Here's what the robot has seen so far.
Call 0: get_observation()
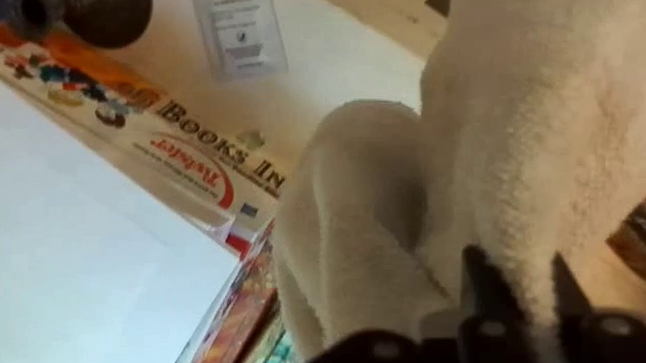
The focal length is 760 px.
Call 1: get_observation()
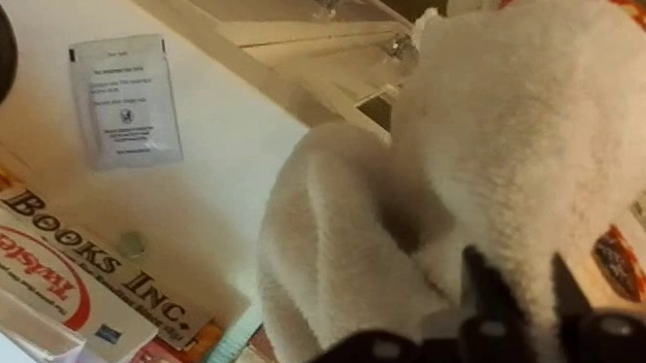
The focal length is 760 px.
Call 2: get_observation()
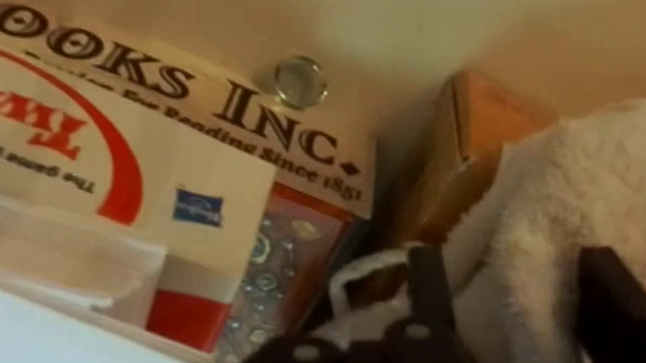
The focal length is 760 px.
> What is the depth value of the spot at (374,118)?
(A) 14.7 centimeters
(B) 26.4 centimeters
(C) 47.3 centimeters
(B)
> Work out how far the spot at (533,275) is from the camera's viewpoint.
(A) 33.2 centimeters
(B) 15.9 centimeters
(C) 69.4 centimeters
(B)
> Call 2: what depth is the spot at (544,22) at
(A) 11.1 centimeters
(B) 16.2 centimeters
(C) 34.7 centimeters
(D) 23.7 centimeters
(D)
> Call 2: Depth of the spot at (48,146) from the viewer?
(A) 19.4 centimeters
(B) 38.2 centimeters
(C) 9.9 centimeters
(A)
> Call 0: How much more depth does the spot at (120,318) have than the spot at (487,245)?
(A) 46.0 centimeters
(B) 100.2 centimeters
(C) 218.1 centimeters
(A)
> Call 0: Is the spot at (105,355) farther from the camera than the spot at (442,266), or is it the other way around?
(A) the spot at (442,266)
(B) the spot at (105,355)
(B)
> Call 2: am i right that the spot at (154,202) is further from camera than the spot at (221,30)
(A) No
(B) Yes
(A)
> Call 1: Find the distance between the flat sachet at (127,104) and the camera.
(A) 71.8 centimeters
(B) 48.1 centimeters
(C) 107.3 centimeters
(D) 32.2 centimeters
(B)
